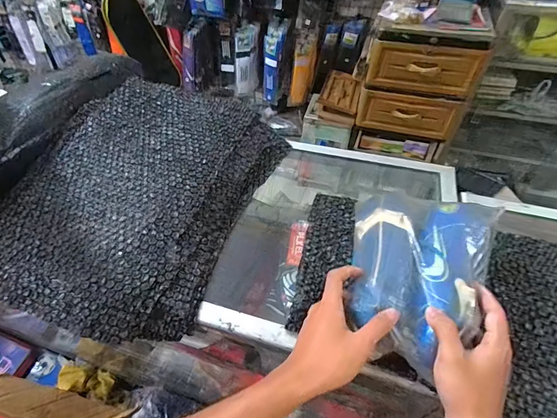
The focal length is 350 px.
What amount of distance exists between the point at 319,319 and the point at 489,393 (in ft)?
0.58

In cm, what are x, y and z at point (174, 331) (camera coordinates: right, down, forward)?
(-15.2, 17.7, 49.1)

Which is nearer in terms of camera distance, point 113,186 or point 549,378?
point 549,378

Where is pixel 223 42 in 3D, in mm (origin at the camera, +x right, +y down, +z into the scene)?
(-320, -936, 1926)

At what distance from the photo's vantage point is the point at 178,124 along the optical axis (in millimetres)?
678

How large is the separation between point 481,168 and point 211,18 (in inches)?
62.21

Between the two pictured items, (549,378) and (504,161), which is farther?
(504,161)

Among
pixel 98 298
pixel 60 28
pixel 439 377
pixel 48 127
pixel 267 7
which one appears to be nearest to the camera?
pixel 439 377

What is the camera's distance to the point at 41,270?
1.563 ft

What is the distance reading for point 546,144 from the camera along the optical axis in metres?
1.75

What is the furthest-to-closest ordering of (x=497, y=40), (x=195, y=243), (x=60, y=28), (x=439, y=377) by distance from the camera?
(x=60, y=28), (x=497, y=40), (x=195, y=243), (x=439, y=377)

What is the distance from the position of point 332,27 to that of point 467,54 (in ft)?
2.20

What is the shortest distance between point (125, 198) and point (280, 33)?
155.1 centimetres

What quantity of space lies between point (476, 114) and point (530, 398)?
157.0 centimetres

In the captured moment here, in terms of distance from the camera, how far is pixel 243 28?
1.84m

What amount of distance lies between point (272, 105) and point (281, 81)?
0.14 m

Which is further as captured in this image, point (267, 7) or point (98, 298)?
point (267, 7)

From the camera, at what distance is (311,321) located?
0.42 m

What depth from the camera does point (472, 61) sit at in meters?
1.46

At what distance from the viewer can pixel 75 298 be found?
460 mm

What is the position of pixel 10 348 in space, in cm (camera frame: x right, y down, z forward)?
(-86.9, 45.3, 103.6)

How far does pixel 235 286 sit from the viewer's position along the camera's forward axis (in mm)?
694

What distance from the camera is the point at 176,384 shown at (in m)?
0.94
